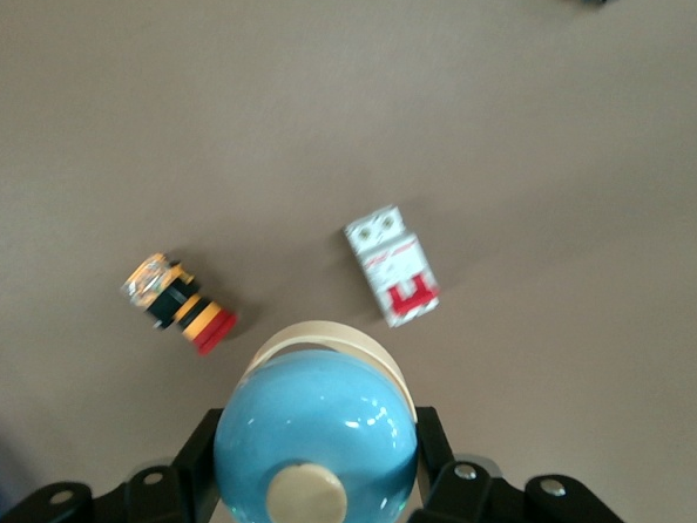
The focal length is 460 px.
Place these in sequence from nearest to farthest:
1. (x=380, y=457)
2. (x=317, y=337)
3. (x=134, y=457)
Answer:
(x=380, y=457) → (x=317, y=337) → (x=134, y=457)

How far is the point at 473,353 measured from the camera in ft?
1.255

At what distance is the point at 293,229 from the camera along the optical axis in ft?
1.133

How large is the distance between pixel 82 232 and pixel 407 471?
12.07 inches

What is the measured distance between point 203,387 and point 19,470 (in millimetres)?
161

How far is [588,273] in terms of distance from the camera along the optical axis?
379 mm

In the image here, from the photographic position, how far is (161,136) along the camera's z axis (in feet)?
1.059

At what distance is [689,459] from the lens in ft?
1.407

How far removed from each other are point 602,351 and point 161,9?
440 millimetres

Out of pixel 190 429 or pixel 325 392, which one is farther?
pixel 190 429

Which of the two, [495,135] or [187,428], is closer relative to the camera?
[495,135]

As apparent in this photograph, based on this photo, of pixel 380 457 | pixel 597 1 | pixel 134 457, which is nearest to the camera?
pixel 380 457

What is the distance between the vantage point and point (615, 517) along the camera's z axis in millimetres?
94

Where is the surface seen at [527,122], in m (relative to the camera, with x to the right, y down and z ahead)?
(0.138, -0.107, 0.347)

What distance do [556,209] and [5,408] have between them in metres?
0.461

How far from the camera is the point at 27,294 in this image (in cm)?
33.5

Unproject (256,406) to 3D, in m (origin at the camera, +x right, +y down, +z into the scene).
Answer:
(-0.024, 0.038, 0.118)

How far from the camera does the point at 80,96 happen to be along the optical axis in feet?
1.025

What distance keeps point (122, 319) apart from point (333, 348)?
0.268m

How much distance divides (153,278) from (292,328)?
0.663 feet

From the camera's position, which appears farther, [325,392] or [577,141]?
[577,141]

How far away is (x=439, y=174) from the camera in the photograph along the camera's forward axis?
349 mm

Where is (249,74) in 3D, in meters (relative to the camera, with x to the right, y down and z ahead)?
(-0.070, -0.133, 0.320)
